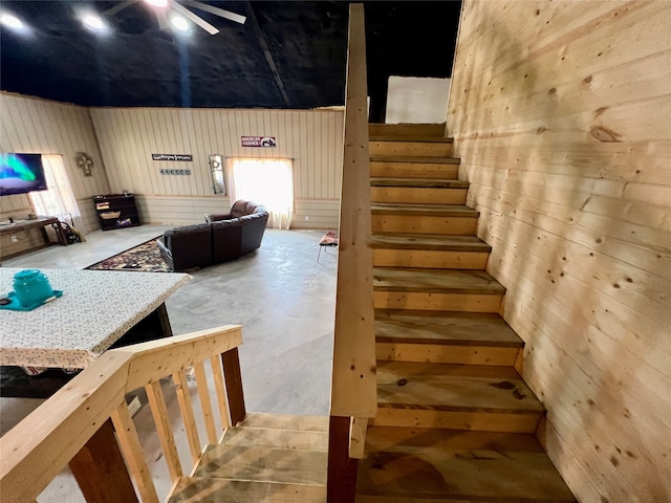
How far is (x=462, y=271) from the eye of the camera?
179cm

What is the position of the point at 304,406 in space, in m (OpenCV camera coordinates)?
(-0.25, 1.24, 2.10)

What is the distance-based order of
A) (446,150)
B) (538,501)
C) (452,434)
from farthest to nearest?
(446,150)
(452,434)
(538,501)

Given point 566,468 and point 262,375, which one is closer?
point 566,468

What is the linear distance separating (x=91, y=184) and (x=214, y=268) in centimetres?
498

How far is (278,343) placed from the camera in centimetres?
281

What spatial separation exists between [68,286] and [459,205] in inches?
129

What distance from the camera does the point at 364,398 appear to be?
630mm

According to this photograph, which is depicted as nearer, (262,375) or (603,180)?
(603,180)

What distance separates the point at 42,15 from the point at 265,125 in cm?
376

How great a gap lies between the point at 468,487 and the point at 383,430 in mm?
388

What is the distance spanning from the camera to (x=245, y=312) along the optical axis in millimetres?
3365

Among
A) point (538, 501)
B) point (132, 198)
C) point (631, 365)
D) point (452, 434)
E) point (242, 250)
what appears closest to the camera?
point (631, 365)

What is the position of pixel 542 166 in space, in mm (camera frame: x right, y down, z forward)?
(1029, -425, 1301)

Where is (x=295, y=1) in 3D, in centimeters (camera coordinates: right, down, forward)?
(-54, -337, 353)

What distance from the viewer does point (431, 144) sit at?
2.46m

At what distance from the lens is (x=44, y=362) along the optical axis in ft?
4.90

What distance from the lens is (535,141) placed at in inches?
53.7

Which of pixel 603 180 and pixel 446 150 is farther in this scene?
pixel 446 150

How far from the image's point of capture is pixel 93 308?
73.5 inches

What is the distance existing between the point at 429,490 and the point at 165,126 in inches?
334

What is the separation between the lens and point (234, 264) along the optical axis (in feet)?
16.1

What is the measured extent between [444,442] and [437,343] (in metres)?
0.45
